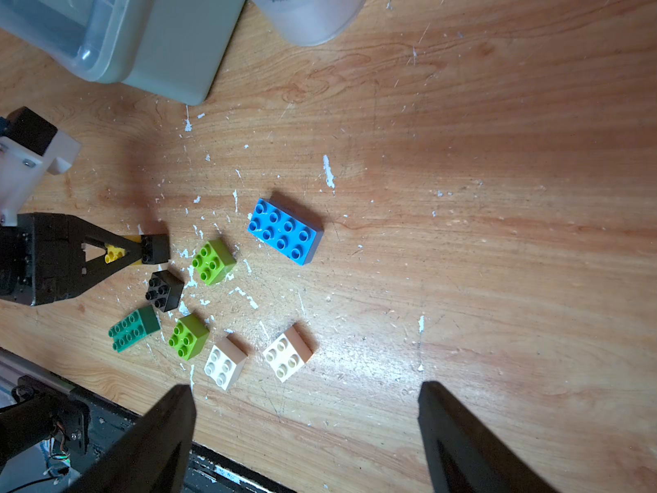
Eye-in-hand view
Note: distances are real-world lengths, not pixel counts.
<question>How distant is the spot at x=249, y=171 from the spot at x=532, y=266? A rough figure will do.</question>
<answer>The straight-line distance between the spot at x=532, y=266 and the spot at x=249, y=171 is 243 mm.</answer>
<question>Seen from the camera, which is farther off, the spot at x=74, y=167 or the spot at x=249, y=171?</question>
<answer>Between the spot at x=74, y=167 and the spot at x=249, y=171, the one lying at greater depth is the spot at x=74, y=167.</answer>
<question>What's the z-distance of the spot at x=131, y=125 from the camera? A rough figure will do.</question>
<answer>In camera coordinates, the spot at x=131, y=125 has a depth of 322 mm.</answer>
